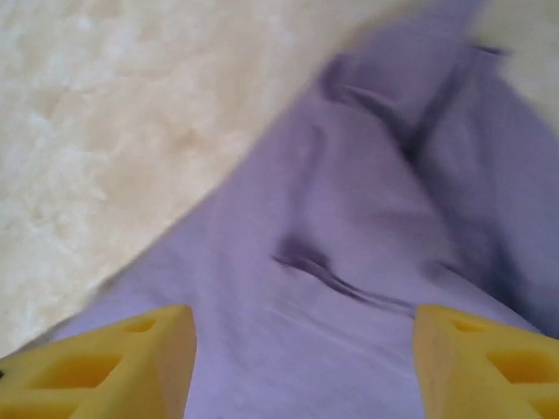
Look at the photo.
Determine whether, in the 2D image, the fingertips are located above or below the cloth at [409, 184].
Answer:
below
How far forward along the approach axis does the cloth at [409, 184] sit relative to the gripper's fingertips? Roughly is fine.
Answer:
0.10 m
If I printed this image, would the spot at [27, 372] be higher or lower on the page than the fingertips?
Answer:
lower
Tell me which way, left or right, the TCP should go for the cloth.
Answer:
right
